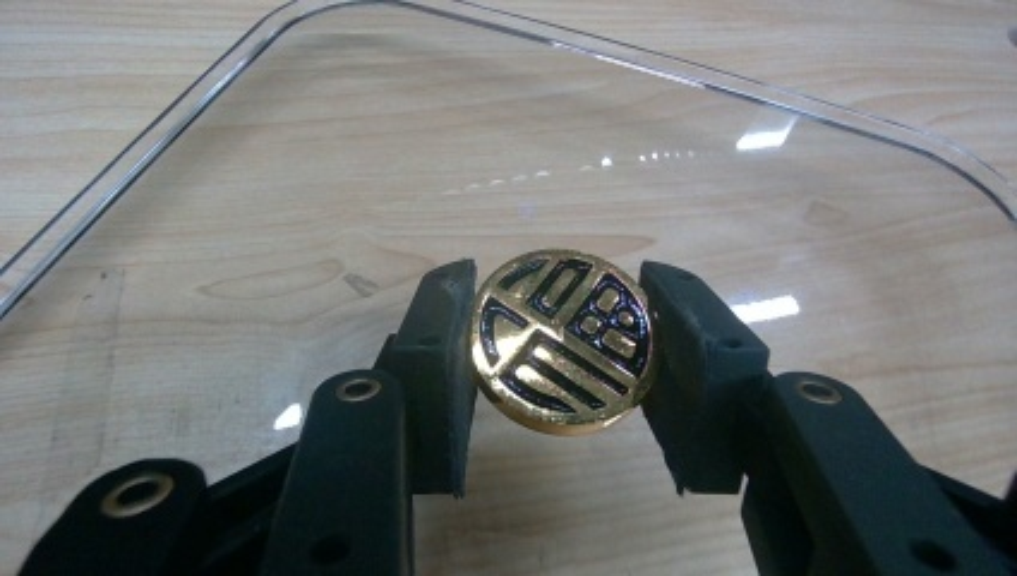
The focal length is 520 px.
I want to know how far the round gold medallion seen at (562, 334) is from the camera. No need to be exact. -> I'd say 0.09 metres.
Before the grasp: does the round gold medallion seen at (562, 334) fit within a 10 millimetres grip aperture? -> No.
